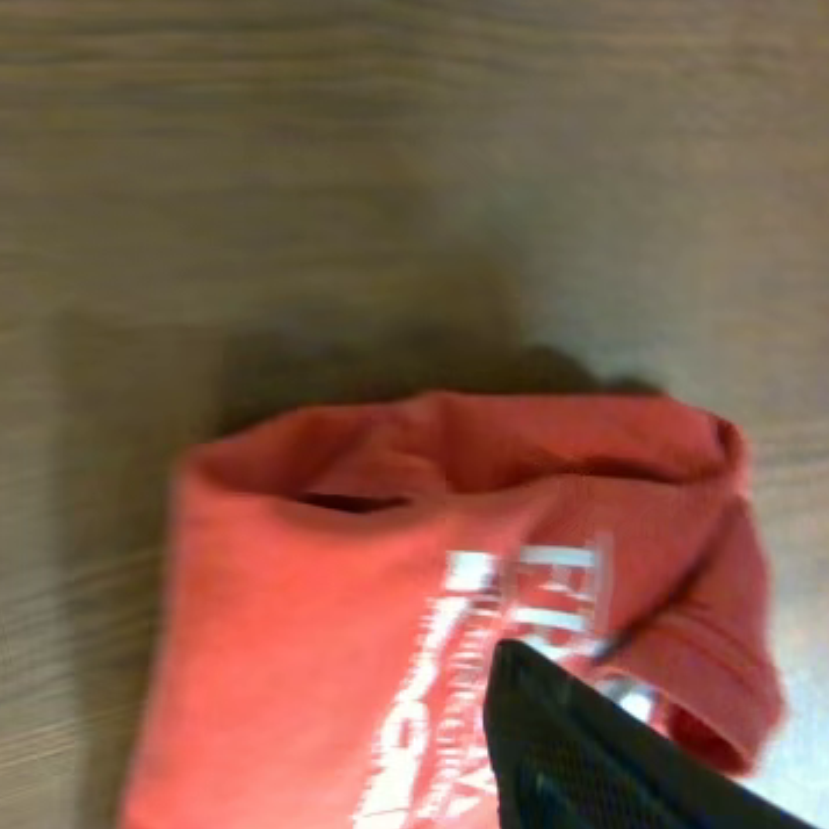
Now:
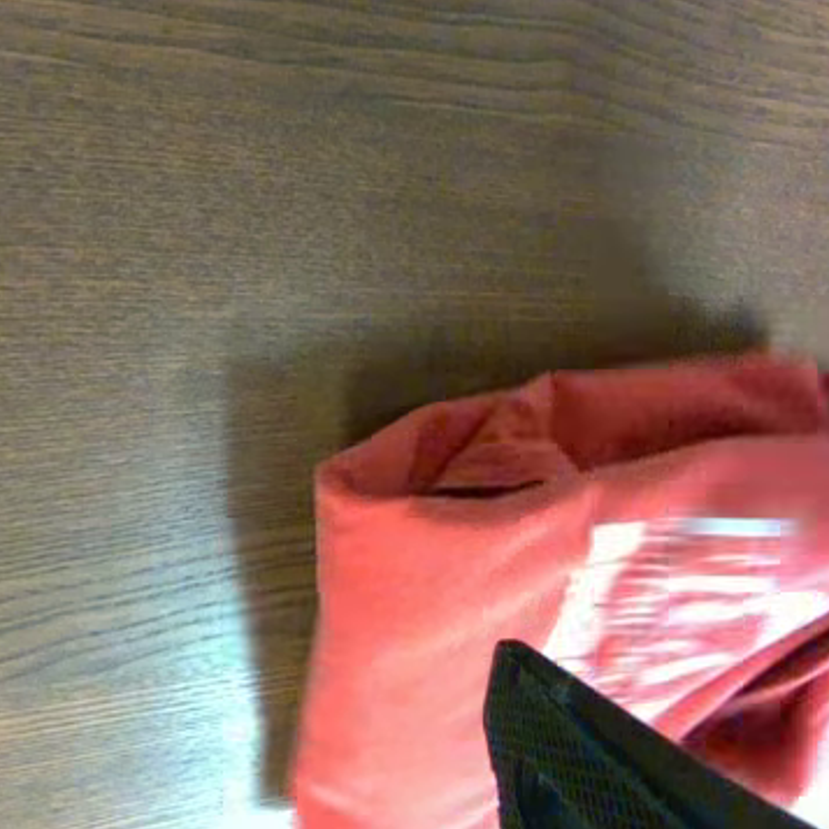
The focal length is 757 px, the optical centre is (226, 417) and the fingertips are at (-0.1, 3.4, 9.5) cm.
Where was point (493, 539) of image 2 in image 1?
[354, 554]
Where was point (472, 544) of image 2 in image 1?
[333, 557]
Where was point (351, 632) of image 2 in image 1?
[201, 637]
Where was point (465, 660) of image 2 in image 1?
[318, 680]
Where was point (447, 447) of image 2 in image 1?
[320, 452]
